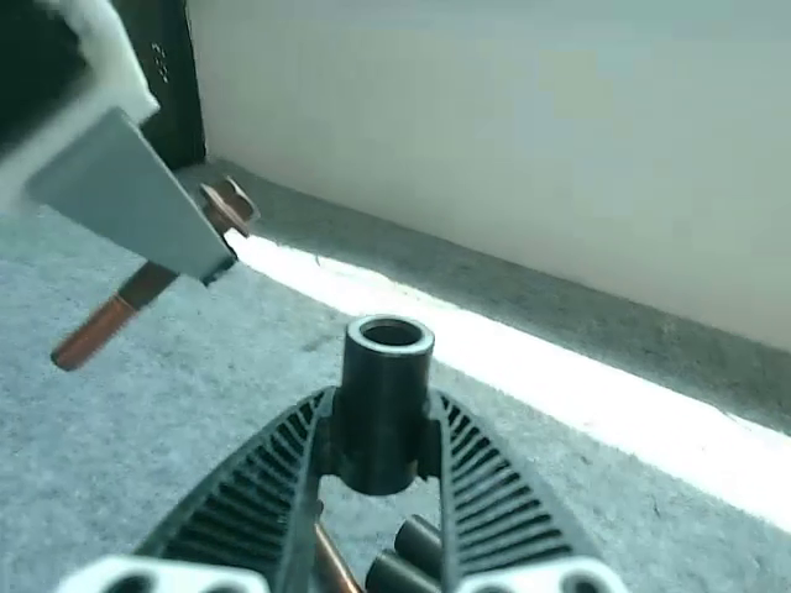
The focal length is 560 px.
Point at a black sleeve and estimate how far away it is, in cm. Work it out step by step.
Pixel: (387, 363)
Edges: (370, 494), (392, 315)
Apparent size = √((392 − 370)² + (494 − 315)²) = 180 px
Real size ≈ 3.8 cm
Depth = focal length × real size ÷ apparent size = 560 × 3.8 ÷ 180 = 11.8 cm
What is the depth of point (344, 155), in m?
0.625
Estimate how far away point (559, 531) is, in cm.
8.3
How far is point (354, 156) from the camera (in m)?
0.616
